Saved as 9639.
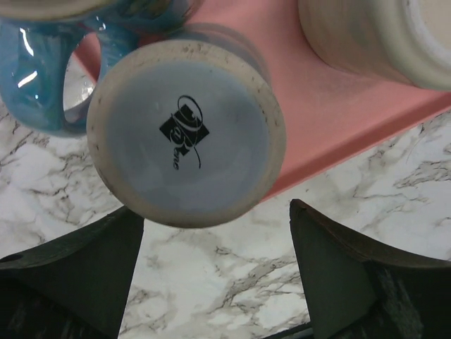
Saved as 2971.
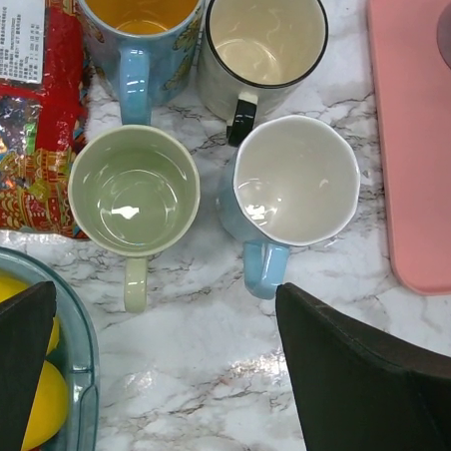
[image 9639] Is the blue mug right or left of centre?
left
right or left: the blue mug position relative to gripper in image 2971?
left
